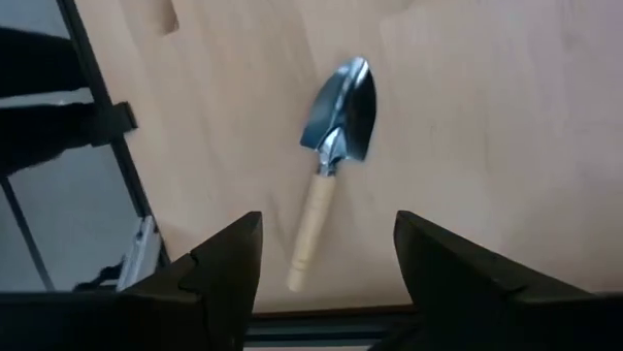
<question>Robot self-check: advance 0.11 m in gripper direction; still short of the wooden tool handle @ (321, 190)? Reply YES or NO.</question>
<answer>YES</answer>
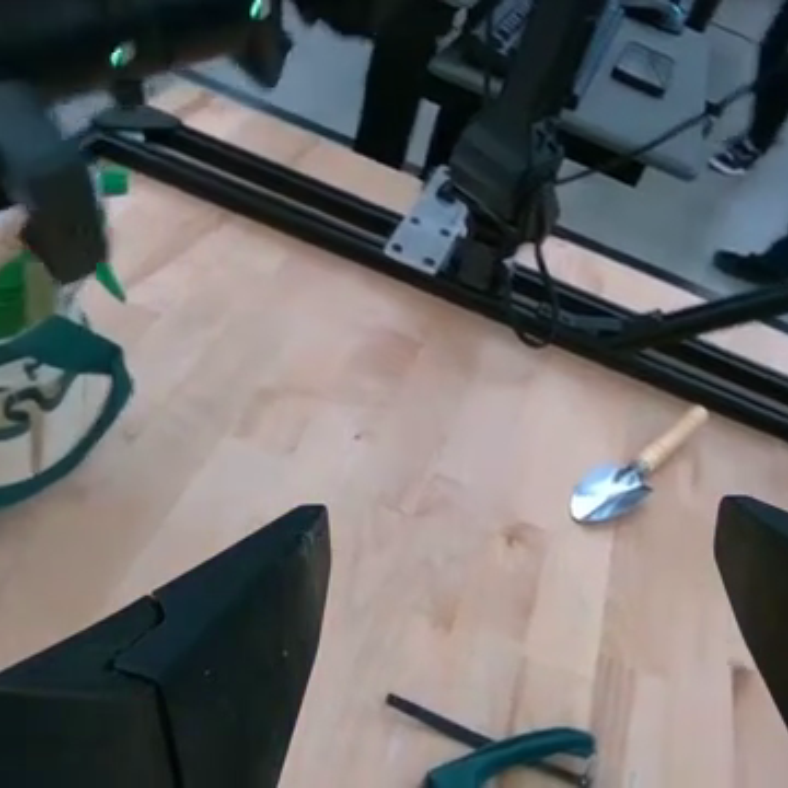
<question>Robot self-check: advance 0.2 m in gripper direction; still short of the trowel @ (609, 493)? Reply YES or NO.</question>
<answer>YES</answer>
